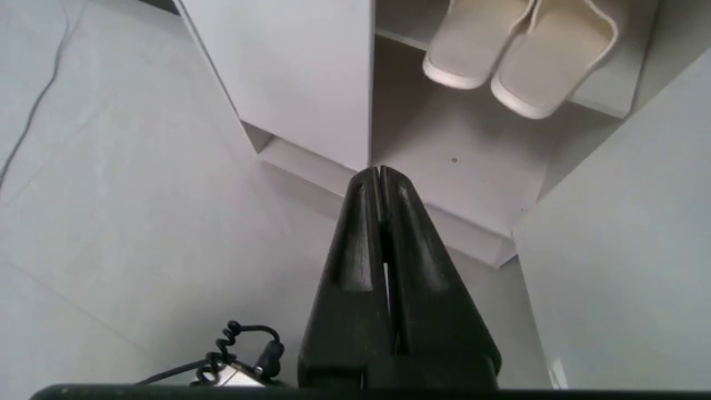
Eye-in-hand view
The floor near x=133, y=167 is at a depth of 0.884 metres.
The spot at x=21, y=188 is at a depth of 0.913 metres.
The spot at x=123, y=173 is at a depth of 0.884 metres.
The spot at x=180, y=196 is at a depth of 0.839 metres.
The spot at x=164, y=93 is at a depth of 0.971 metres.
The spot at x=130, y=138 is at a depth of 0.921 metres.
